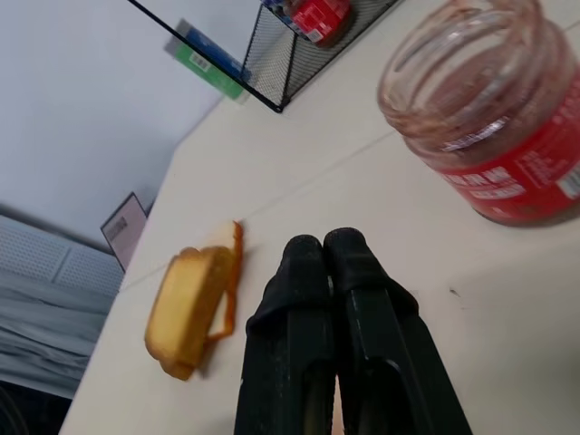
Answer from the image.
### What distance separates the jar located at x=489, y=119 from the camera in meters?
Roughly 0.110 meters from the viewpoint.

### Which is farther from the spot the photo was taken from, point x=431, y=33 or point x=69, y=256?
I think point x=69, y=256.

### What distance is point x=24, y=327 from the camera at in meters?
Point x=24, y=327 sits about 1.143 meters away.

### From the viewpoint of this shot, is point x=342, y=243 under 0.05 meters away? Return a boolean.
False

### Which is at a greater distance from the camera, point x=205, y=51 or point x=341, y=18?
The farther one is point x=205, y=51.

### Range to point x=517, y=358 in meters?
0.132 meters from the camera.

### How far is point x=205, y=51 located from the jar located at x=489, y=119 in meters?
That's roughly 0.503 meters.

